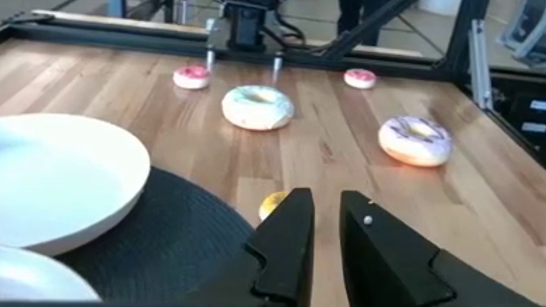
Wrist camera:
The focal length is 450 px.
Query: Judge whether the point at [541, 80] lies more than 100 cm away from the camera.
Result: no
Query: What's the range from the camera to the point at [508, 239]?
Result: about 40 cm
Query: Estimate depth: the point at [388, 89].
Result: about 70 cm
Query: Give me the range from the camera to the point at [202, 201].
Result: about 40 cm
